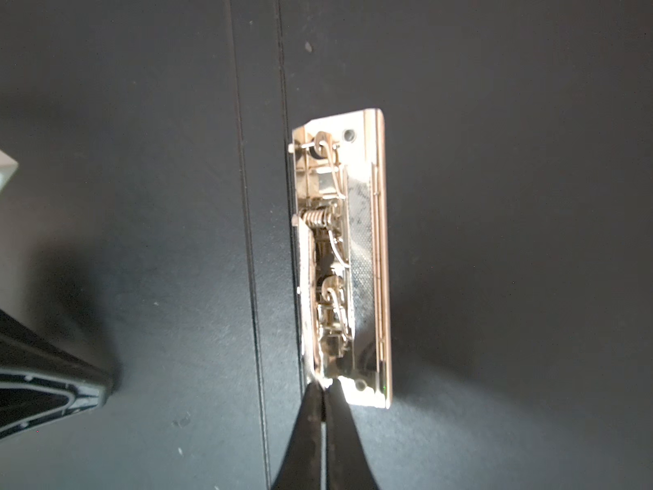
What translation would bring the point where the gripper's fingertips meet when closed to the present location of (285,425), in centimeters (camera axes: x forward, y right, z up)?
(2.9, -1.5, -2.7)

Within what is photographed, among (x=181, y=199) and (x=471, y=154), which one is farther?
(x=181, y=199)

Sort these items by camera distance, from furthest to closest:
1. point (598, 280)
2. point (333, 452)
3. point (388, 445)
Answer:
1. point (388, 445)
2. point (598, 280)
3. point (333, 452)

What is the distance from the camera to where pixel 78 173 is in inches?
5.35

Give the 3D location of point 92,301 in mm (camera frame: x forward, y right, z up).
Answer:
(145, -126, -29)

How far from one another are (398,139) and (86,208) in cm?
15.5

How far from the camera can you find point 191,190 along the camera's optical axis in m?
0.120

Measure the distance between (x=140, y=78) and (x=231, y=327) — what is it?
0.112 metres

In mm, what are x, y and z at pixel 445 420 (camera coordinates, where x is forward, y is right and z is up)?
(105, 44, -62)

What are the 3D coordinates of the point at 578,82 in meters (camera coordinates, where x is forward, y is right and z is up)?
(0.082, 0.074, 0.045)

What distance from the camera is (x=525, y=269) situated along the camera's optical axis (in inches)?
3.62

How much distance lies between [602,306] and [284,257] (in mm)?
107

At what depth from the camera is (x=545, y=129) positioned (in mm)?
86

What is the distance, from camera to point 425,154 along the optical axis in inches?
3.74

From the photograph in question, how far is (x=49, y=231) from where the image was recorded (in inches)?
5.77

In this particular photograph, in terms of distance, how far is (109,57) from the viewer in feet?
0.400

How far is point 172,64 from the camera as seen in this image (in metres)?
0.114

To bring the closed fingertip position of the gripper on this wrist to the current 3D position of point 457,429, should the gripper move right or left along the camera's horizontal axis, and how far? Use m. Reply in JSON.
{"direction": "right", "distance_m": 0.052}

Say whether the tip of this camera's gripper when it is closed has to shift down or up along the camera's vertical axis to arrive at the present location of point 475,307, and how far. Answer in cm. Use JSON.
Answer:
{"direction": "up", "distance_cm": 2.9}

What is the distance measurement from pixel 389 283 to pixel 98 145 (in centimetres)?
14.9

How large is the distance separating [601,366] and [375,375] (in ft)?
0.232

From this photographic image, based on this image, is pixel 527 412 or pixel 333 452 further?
pixel 527 412

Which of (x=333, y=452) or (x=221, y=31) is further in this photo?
(x=221, y=31)

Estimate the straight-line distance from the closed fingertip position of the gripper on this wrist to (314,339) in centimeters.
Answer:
1.8

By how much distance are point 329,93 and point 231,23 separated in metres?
0.048

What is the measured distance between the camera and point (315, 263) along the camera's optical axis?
10.2 centimetres

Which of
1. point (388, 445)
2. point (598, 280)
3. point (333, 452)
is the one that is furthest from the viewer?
point (388, 445)
